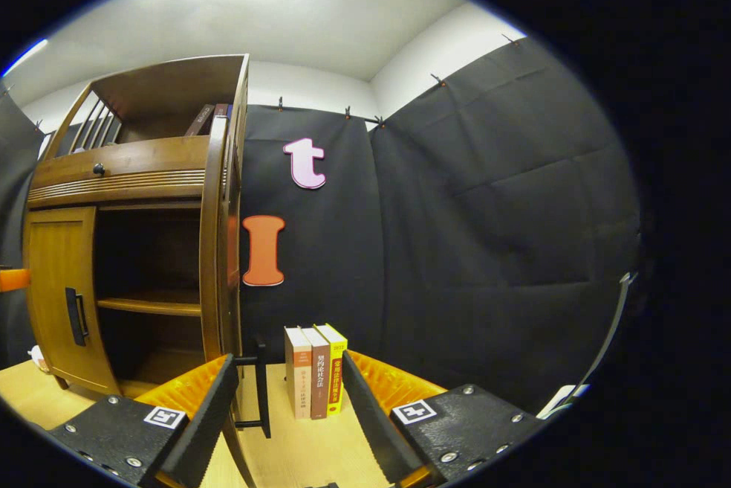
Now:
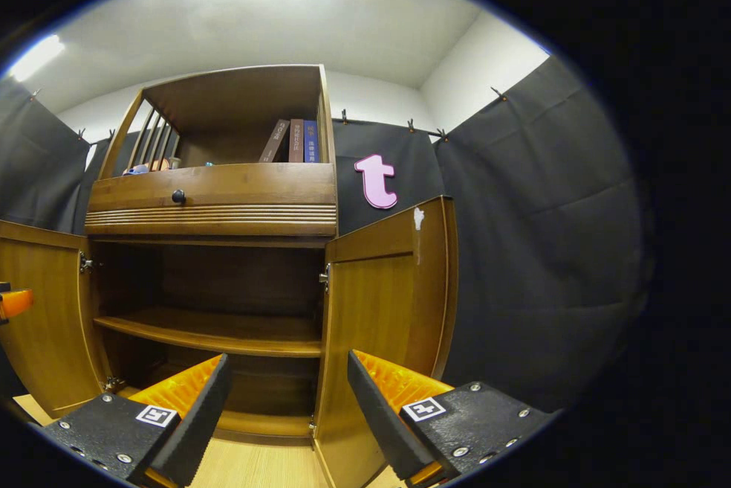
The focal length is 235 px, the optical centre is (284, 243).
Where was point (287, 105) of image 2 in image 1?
[215, 91]
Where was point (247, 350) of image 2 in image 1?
[152, 309]
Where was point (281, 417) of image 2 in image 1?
hidden
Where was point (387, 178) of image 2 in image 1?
[316, 160]
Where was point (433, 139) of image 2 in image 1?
[370, 125]
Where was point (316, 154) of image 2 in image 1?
hidden
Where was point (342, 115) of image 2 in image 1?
[279, 103]
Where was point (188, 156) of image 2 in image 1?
[126, 141]
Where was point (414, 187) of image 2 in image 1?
[345, 169]
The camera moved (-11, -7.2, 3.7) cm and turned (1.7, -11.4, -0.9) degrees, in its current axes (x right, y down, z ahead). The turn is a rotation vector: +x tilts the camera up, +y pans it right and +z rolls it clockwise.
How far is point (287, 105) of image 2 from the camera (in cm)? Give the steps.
In image 1: (215, 91)
Lens distortion: too large to triangulate
Depth: about 69.4 cm
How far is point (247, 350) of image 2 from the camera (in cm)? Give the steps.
In image 1: (152, 309)
Lens distortion: too large to triangulate
Depth: about 39.5 cm
